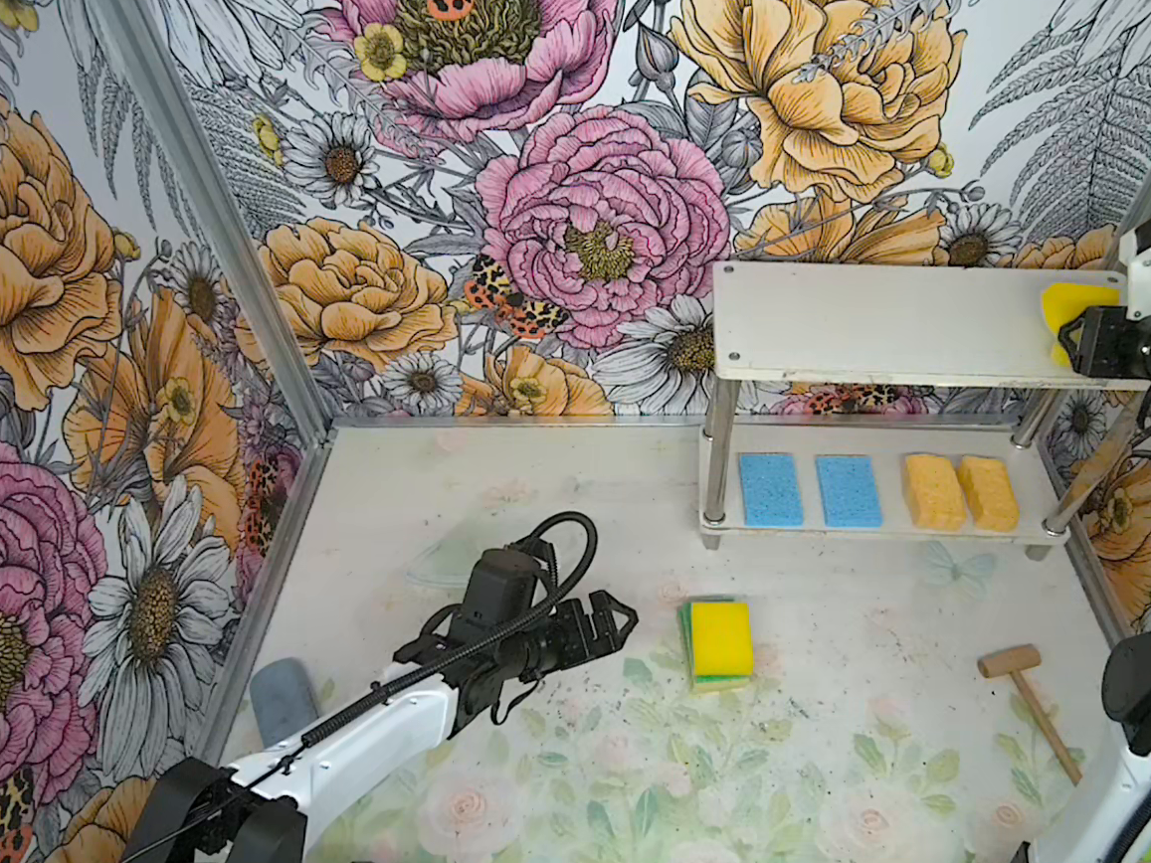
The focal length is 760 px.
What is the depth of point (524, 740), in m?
0.900
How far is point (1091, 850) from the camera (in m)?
0.612
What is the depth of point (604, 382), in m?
1.235
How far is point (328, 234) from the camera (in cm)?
103.4
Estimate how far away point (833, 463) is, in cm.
109.4
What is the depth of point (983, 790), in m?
0.859
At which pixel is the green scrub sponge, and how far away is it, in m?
(718, 633), 0.918 m
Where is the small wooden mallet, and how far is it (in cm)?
(1011, 659), 94.6 cm
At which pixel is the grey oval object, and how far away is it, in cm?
(282, 701), 89.2 cm
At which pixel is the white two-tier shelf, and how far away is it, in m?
(858, 405), 1.286 m
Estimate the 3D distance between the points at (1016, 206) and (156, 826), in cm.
112.0
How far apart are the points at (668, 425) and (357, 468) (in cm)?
51.0
